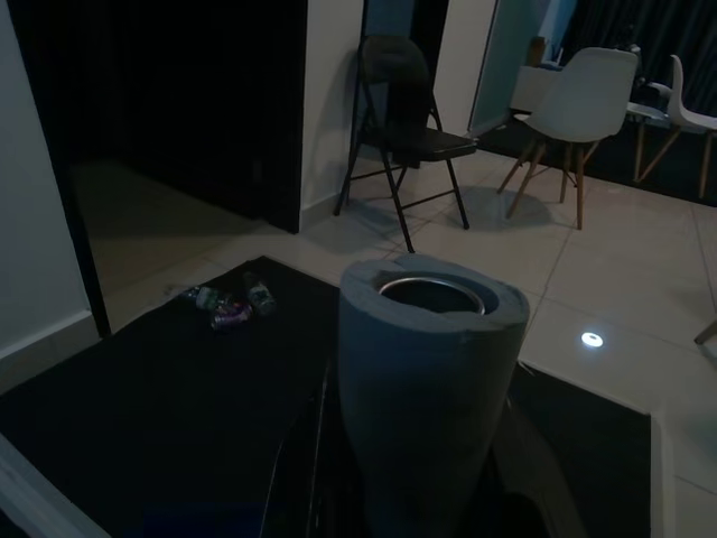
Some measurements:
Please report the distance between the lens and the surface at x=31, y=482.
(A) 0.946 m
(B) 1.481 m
A
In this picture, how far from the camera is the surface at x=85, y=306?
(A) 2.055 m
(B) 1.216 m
B
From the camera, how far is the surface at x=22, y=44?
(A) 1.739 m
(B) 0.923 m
B
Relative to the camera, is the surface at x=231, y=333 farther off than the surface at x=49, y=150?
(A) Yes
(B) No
A
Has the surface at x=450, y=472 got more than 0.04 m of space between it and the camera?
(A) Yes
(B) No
A
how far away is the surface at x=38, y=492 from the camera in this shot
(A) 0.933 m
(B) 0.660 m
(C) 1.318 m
A
